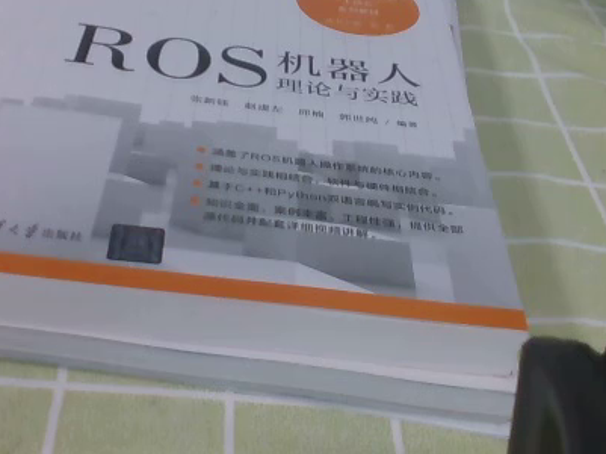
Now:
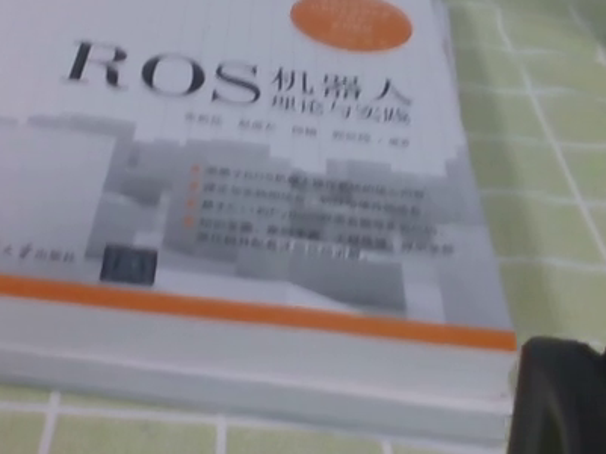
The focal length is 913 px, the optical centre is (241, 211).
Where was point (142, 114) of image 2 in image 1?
[148, 96]
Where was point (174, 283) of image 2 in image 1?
[181, 262]
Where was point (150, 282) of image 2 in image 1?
[157, 260]
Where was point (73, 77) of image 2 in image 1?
[78, 60]
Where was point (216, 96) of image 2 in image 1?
[222, 78]
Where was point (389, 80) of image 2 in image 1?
[396, 64]
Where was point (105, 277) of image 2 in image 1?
[112, 256]
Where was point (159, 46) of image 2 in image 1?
[164, 29]
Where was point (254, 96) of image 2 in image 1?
[260, 78]
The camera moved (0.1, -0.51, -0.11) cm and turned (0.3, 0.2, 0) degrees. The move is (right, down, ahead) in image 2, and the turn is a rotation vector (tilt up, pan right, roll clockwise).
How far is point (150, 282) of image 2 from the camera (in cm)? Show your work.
Same point in image 1: (157, 260)
Lens distortion: small
Corrected for the turn = (157, 260) rotated by (-0.3, -0.2, 0) degrees = (154, 265)
Shift in y = 265 - 282 = -17 px
Pixels from centre = 265 - 211 = 54 px
Depth = (focal length * move down - pixels from centre * move ahead) / shift = (913 * (-0.51) - 54 * (-0.11)) / (-17) = (-465.63 - (-5.94)) / (-17) = -459.69 / (-17) = 27.0 cm
